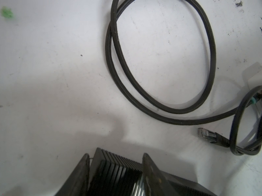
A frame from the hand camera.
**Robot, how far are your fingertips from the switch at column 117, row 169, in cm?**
~0.8 centimeters

